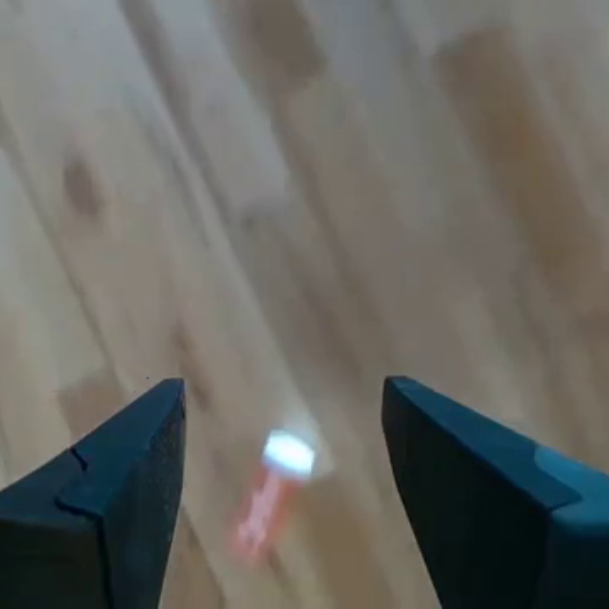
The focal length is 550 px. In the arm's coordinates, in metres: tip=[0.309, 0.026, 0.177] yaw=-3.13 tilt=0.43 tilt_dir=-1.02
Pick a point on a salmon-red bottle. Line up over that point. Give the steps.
Salmon-red bottle: at (268, 482)
Spot straight below the gripper: (340, 341)
Offset right in the image ≈ -0.039 m
Offset up in the image ≈ -0.078 m
Image right, in the arm's axes = (cos(yaw), sin(yaw)) = (cos(-3.13), sin(-3.13)) = (-1.000, -0.012)
Image up, in the arm's axes = (-sin(yaw), cos(yaw)) = (0.012, -1.000)
Move = offset right × image right + offset up × image up = -0.039 × (-1.000, -0.012) + (-0.078) × (0.012, -1.000) = (0.038, 0.078) m
Target = tip + move = (0.309, 0.026) + (0.038, 0.078) = (0.347, 0.104) m
Distance to move = √(0.038² + 0.078²) = 0.087 m
Lined up before moving (within 0.02 m)? 0.087 ≥ 0.02, so no
